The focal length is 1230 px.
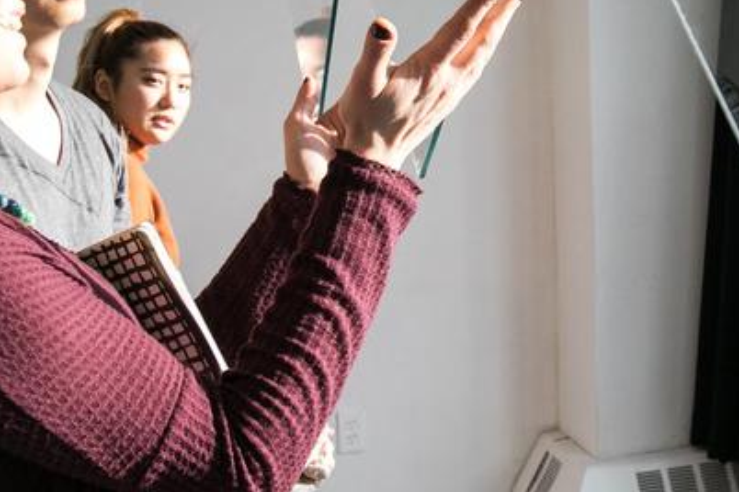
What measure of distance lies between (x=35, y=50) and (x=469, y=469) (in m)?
1.89

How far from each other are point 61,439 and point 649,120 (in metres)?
2.24

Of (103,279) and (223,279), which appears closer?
(103,279)

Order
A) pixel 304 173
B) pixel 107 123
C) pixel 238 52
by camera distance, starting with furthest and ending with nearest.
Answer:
pixel 238 52, pixel 107 123, pixel 304 173

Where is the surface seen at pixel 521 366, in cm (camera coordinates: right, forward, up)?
(37, 308, -29)

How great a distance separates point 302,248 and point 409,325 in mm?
1995

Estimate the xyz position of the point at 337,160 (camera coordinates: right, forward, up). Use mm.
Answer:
(-26, 990, 69)

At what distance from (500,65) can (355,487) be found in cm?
106

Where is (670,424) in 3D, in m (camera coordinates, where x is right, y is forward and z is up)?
(0.72, 2.99, -0.43)

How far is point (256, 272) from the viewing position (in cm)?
128

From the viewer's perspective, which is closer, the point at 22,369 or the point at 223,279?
the point at 22,369

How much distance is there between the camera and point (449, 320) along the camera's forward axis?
2.99m

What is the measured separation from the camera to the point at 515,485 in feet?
10.2

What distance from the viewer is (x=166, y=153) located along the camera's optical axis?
2.73 meters

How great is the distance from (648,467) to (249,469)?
2196mm

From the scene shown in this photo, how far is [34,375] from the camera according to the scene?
829mm

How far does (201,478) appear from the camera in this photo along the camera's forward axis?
2.93 feet

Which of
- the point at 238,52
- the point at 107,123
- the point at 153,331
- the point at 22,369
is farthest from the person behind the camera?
the point at 238,52

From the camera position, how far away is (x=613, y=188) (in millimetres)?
2865

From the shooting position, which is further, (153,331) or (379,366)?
(379,366)

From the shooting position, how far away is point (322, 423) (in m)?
0.97

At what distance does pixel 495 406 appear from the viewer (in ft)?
10.1

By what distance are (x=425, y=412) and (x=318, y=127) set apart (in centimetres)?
181
